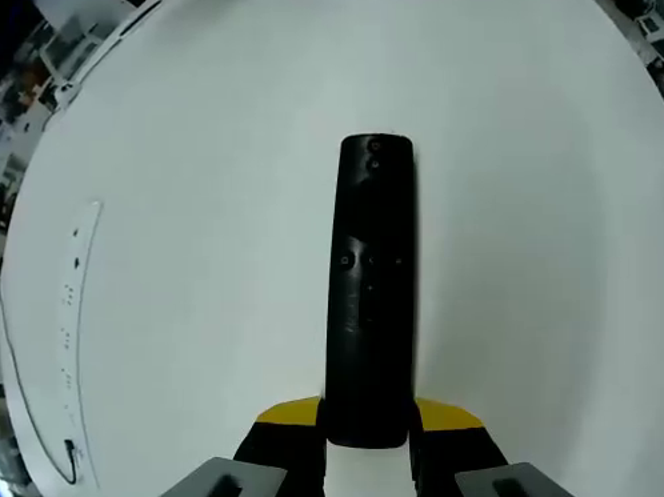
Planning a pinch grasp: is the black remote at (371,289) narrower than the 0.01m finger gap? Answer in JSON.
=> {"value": false}
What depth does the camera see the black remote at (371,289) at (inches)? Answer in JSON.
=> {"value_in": 4.4}
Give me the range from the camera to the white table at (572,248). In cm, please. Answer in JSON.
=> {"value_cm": 13.4}
